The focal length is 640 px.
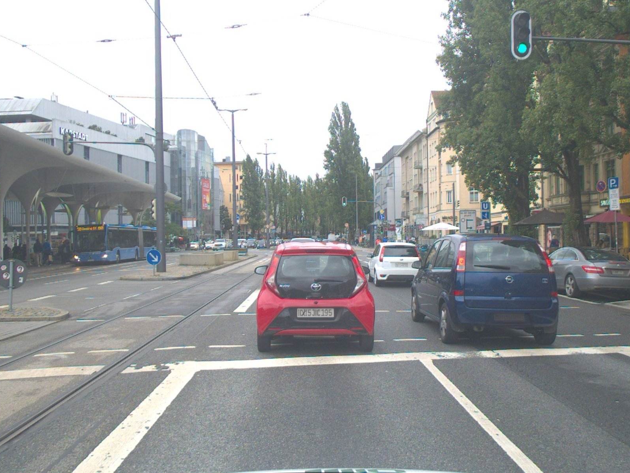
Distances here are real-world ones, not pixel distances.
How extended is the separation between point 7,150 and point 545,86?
2815cm

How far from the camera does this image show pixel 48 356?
27.8 feet

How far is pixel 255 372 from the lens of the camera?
7.82 metres

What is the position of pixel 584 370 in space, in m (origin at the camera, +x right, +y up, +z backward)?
(3.19, -1.51, -7.50)

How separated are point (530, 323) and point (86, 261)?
42.9 metres

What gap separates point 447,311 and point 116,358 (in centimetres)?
478

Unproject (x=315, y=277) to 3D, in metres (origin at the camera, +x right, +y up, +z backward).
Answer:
(0.01, -0.50, -8.14)

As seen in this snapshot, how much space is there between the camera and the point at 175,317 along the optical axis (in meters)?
12.7

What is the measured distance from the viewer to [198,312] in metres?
13.6

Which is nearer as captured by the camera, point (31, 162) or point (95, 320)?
point (95, 320)

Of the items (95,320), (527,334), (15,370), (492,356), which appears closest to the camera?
(15,370)

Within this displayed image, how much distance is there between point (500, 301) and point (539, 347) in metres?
0.86

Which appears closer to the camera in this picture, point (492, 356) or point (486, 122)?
point (492, 356)

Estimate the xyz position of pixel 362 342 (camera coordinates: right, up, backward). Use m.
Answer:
(0.62, -1.33, -8.35)

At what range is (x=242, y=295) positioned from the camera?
17.5 meters

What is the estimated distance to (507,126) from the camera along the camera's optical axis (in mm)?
30757

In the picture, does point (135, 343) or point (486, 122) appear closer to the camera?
point (135, 343)

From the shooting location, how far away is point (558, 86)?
24.0 m

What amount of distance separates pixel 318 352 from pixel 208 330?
292cm

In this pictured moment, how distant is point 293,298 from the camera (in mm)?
8027

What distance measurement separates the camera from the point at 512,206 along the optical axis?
38648mm

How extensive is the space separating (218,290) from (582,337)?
39.2ft

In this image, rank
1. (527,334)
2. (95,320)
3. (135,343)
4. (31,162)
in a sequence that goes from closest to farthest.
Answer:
(135,343), (527,334), (95,320), (31,162)
